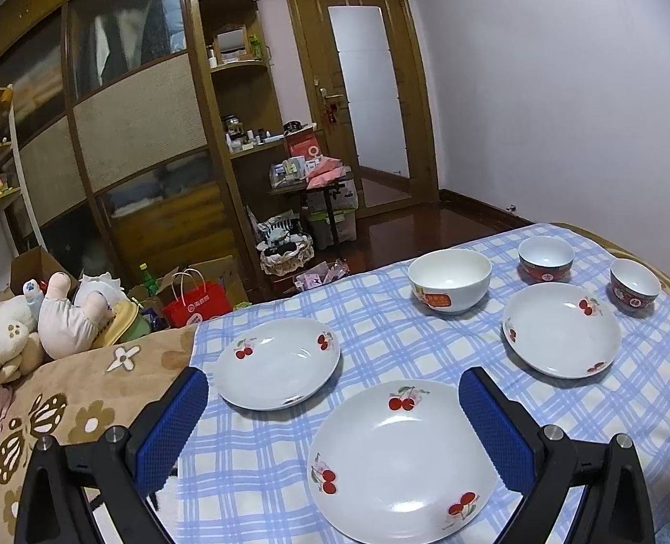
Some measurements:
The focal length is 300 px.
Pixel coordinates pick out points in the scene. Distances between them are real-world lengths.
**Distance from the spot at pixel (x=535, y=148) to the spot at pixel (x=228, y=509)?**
185.5 cm

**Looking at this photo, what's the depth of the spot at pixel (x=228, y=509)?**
21.6 cm

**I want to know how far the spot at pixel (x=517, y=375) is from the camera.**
29.4 cm

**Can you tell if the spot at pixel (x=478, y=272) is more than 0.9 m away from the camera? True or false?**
false

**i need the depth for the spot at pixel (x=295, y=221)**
155.9 cm

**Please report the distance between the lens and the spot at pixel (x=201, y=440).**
29.7 cm

